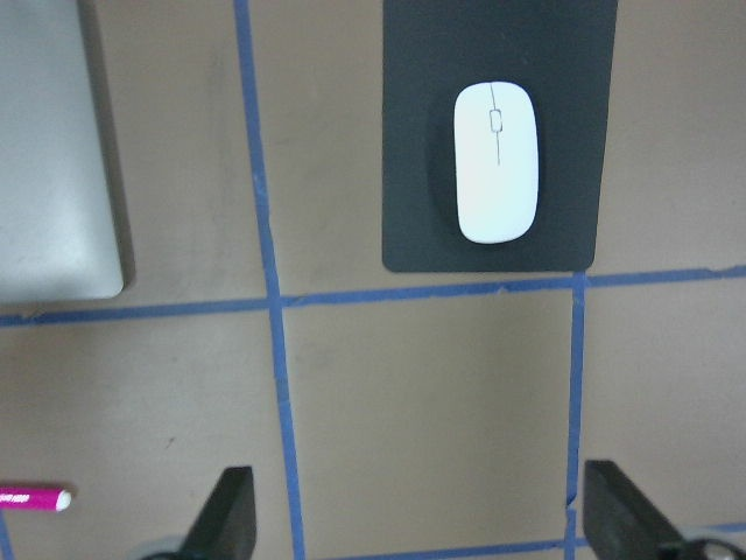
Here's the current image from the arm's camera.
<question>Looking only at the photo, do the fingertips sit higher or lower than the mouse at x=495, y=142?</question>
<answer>Lower.</answer>
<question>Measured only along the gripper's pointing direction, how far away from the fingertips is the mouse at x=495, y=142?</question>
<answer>~22.7 cm.</answer>
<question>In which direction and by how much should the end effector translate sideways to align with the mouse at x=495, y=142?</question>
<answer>Right by 7.0 cm.</answer>
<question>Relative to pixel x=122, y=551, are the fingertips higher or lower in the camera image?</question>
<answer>Higher.</answer>
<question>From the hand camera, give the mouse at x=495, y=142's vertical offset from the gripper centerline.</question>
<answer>Up by 12.7 cm.</answer>
